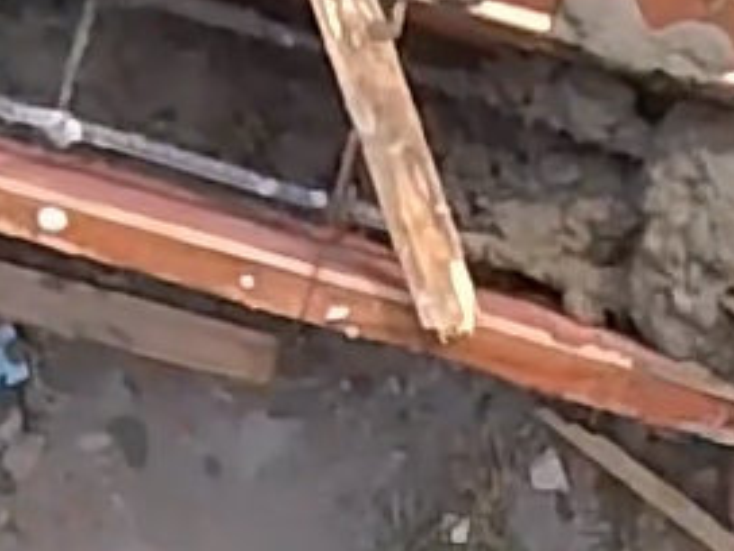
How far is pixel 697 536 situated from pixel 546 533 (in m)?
0.108

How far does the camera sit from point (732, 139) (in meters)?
0.691

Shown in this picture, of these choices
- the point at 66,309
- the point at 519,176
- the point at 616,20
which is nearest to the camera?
the point at 616,20

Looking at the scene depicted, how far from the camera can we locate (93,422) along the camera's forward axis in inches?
44.51

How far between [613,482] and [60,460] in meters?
0.406

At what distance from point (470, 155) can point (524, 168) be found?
0.028 metres

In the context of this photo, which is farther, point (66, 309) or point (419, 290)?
point (66, 309)

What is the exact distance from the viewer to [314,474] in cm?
112.5

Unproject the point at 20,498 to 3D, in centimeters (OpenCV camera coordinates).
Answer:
(-25.7, 16.6, 113.5)

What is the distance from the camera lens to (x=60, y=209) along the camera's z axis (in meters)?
0.693

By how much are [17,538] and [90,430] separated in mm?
99

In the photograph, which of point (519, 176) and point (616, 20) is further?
point (519, 176)

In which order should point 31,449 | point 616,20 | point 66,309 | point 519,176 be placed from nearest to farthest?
point 616,20
point 519,176
point 66,309
point 31,449

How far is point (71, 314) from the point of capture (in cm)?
90.9

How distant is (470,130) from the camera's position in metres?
0.761

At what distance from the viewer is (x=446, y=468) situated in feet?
3.622

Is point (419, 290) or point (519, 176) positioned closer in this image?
point (419, 290)

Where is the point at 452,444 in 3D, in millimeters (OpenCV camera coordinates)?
(62, 123, 1105)

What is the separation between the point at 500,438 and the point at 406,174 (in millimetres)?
486

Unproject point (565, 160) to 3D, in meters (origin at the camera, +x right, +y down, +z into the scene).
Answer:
(0.097, -0.056, 0.749)

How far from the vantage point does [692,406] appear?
2.230ft

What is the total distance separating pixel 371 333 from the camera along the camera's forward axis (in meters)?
0.687

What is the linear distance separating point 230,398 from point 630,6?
56.4cm
